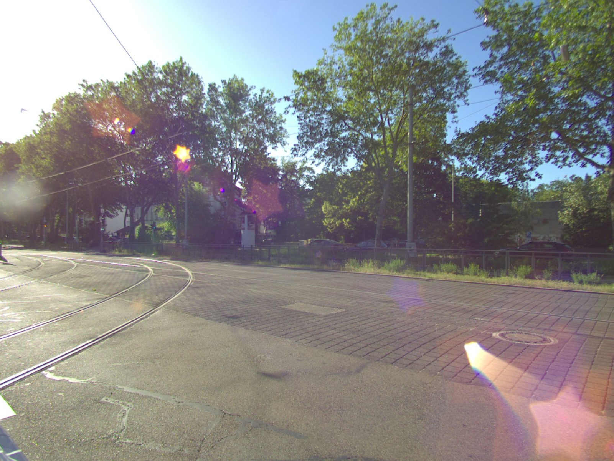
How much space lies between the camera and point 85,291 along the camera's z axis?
951 centimetres

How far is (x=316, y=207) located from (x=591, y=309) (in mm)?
50011

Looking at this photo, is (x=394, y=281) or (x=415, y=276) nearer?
(x=394, y=281)

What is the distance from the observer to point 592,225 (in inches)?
1334

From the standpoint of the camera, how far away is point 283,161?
60.0 metres

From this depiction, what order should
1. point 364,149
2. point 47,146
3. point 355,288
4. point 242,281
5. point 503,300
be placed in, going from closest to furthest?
point 503,300 < point 355,288 < point 242,281 < point 364,149 < point 47,146

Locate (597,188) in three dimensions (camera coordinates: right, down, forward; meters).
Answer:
(26.71, -3.77, 36.84)

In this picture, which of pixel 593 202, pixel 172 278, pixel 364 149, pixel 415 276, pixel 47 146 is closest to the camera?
pixel 172 278

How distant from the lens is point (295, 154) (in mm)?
32565

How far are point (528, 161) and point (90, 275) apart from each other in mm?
21871

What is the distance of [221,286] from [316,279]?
323cm

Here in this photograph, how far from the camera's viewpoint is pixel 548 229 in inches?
2128

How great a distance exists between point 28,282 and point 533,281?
15.0 m

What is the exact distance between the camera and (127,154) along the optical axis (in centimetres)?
4033

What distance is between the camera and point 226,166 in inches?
1638

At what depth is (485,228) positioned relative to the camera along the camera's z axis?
73.5 feet

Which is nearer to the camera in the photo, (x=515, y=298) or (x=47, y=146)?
(x=515, y=298)

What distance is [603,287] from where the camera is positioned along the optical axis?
10221 millimetres

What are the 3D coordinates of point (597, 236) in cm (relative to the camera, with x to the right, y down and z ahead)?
(2444, 48, 3379)

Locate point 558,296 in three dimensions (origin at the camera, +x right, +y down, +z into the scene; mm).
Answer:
(5824, 1475, 9243)

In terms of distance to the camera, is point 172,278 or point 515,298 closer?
point 515,298

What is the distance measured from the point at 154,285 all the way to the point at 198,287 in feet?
4.45

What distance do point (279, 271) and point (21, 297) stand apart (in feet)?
28.8
